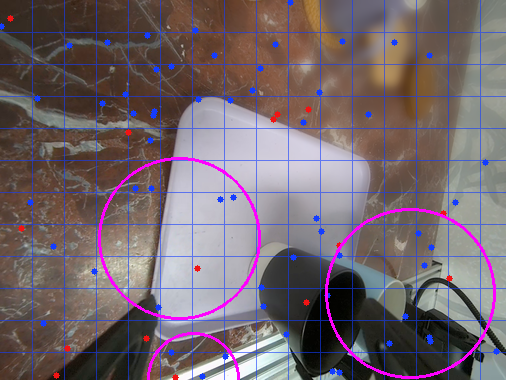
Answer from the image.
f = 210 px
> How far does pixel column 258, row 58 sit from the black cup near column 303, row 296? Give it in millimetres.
227
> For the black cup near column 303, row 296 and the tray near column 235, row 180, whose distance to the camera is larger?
tray
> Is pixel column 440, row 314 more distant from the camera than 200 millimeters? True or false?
True
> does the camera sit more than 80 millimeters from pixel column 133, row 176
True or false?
True
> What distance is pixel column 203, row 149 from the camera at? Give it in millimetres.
210
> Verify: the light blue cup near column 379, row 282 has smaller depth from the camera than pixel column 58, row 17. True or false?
False
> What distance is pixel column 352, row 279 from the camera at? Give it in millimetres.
205
